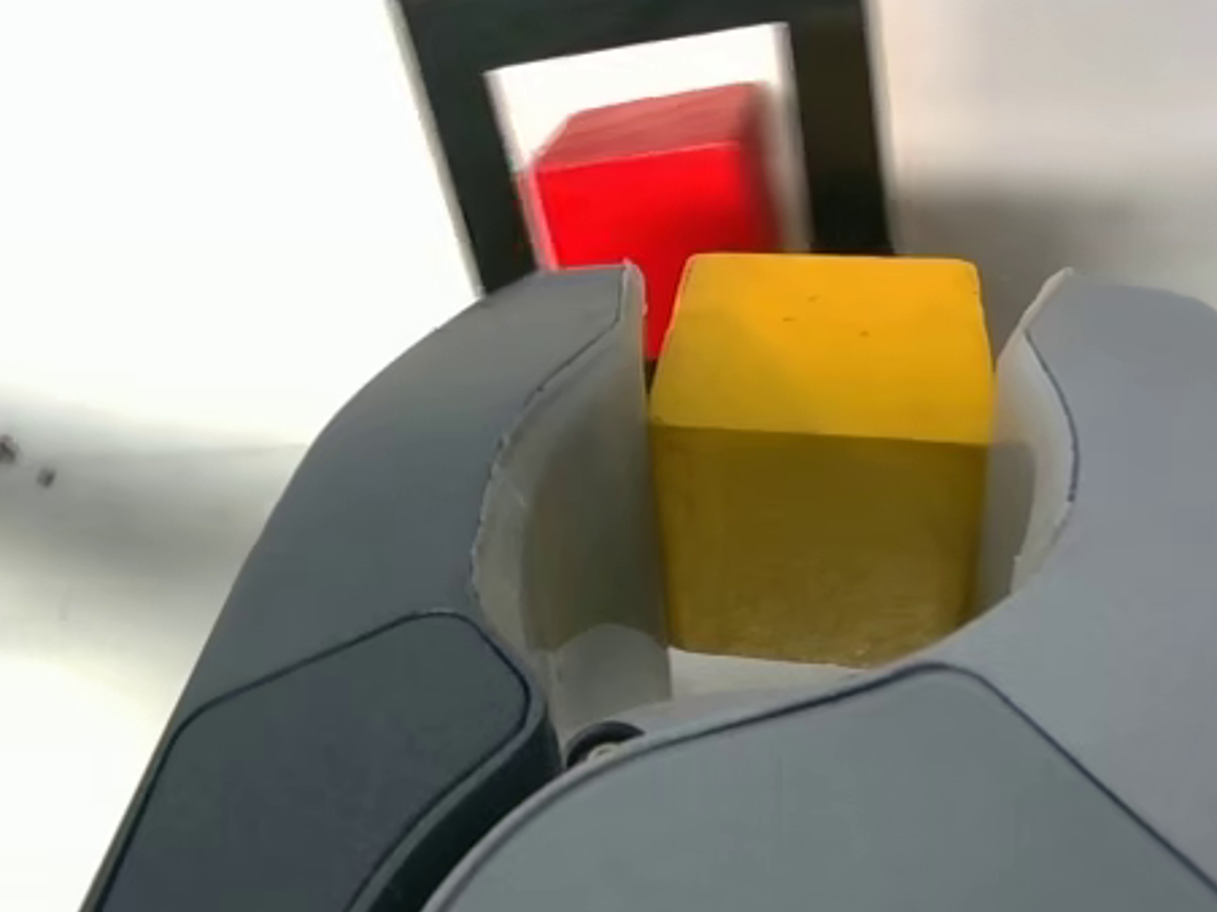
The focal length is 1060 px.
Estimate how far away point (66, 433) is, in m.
0.301
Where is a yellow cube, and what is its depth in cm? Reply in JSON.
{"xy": [800, 433], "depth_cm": 11.7}
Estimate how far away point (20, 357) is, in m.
0.290
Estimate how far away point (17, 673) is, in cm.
36.7
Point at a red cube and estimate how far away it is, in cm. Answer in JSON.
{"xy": [648, 182], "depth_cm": 18.6}
